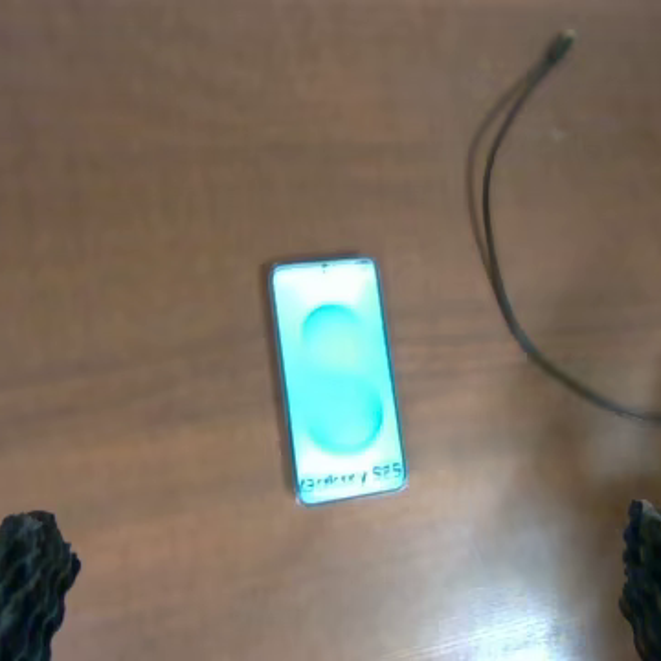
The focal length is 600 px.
Operator: The phone at (324, 292): how wide? Answer in inches. A rough figure will do. Spell it out.
Robot: three inches
Operator: From end to end, how long is the phone at (324, 292)? Answer in inches. A rough figure will do. Spell it out.
Robot: six inches
